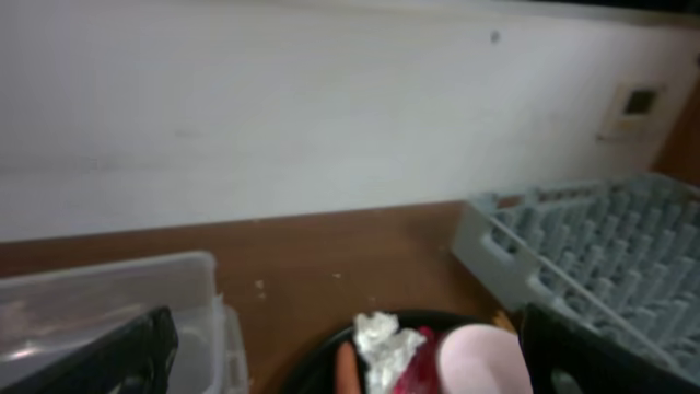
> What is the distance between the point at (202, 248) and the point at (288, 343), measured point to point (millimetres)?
240 millimetres
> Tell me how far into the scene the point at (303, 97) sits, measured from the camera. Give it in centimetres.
58.6 centimetres
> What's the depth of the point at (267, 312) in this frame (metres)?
0.474 metres
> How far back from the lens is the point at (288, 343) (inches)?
17.1 inches
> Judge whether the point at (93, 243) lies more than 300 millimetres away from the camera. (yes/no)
Yes
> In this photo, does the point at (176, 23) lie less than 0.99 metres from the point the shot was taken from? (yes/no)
Yes
